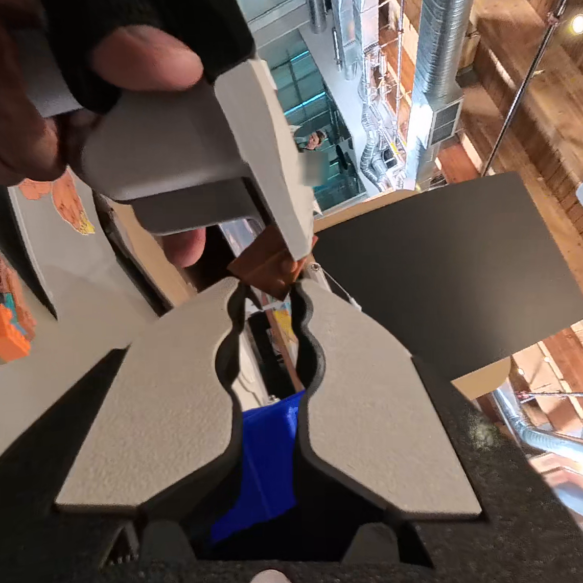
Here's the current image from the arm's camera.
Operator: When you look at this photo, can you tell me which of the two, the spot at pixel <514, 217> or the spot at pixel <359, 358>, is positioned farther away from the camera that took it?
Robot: The spot at pixel <514, 217> is more distant.
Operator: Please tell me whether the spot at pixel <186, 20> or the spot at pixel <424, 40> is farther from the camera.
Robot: The spot at pixel <424, 40> is the farther one.
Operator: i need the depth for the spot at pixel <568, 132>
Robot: That's 3404 mm.
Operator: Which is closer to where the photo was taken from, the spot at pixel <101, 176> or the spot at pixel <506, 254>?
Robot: The spot at pixel <101, 176> is closer.
